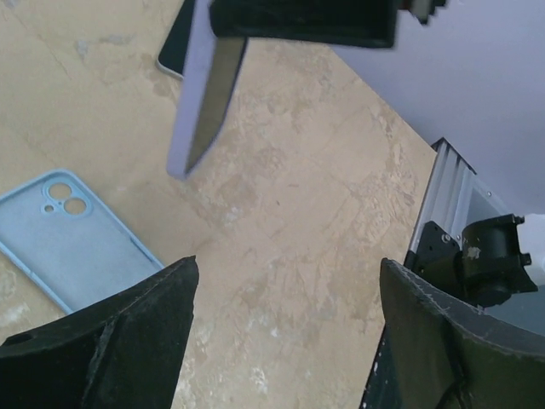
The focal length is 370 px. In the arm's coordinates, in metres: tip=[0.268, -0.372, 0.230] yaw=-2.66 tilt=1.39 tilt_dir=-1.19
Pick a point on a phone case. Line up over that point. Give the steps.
Phone case: at (50, 225)
Going straight down, the gripper lands at: (170, 343)
Offset right in the image ≈ -0.112 m
Offset up in the image ≈ 0.079 m
Image right, in the arm's axes = (cos(yaw), sin(yaw)) = (cos(-2.66), sin(-2.66)) = (-0.886, -0.463)
Image up, in the arm's axes = (-sin(yaw), cos(yaw)) = (0.463, -0.886)
Move = offset right × image right + offset up × image up = -0.112 × (-0.886, -0.463) + 0.079 × (0.463, -0.886) = (0.136, -0.018) m
New position = tip + move = (0.268, -0.372) + (0.136, -0.018) = (0.404, -0.390) m
Length of the move = √(0.136² + (-0.018)²) = 0.137 m
Lined up before the move (within 0.02 m)? 0.137 ≥ 0.02, so no
